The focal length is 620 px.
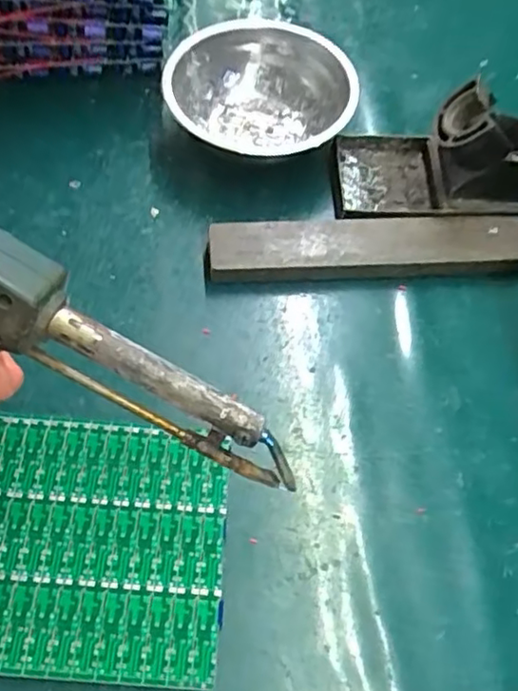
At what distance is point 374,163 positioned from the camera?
1.444 ft

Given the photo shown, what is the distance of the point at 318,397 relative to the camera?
359 millimetres

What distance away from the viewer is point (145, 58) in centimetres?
46.4

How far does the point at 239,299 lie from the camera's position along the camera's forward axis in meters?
0.39

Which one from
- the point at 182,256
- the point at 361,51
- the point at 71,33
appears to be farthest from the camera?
the point at 361,51

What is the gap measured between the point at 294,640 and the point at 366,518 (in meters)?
0.07

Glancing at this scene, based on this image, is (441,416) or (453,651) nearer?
(453,651)

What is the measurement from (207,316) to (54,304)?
179 millimetres

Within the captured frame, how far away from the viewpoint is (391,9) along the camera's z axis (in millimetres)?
536

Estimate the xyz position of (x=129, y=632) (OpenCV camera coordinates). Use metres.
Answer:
(-0.060, 0.133, 0.273)

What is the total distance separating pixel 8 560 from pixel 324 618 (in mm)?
157

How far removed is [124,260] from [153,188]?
5.9 centimetres

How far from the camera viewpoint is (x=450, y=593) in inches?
12.19

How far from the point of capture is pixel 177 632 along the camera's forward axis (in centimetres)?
27.4

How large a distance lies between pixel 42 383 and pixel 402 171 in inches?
10.99

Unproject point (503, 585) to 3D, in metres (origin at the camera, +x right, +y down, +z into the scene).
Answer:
(0.125, 0.123, 0.315)

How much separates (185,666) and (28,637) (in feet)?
0.24

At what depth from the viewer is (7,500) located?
29.6 centimetres

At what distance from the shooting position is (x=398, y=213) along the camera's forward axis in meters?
0.41

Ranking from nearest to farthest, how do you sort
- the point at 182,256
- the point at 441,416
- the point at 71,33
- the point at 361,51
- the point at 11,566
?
the point at 11,566 → the point at 441,416 → the point at 182,256 → the point at 71,33 → the point at 361,51

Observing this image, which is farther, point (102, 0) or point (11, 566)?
point (102, 0)

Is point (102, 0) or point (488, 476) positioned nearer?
point (488, 476)

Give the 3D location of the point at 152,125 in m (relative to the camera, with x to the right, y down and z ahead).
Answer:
(-0.077, -0.157, 0.454)
